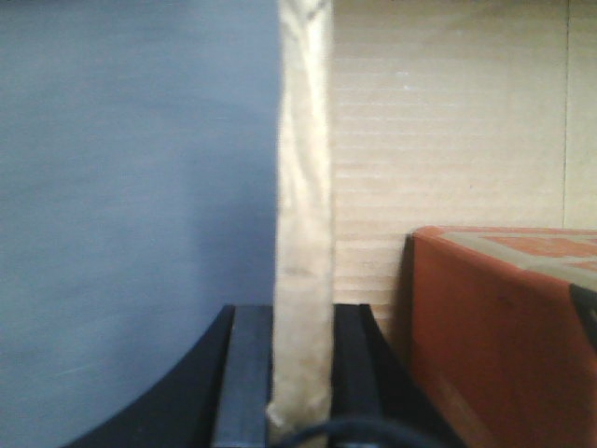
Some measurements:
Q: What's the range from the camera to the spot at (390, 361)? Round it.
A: 4 inches
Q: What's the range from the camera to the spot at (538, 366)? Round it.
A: 4 inches
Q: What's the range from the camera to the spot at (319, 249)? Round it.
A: 3 inches
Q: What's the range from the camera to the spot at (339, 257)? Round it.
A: 10 inches
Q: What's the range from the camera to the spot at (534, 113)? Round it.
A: 10 inches
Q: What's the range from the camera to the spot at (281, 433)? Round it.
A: 3 inches
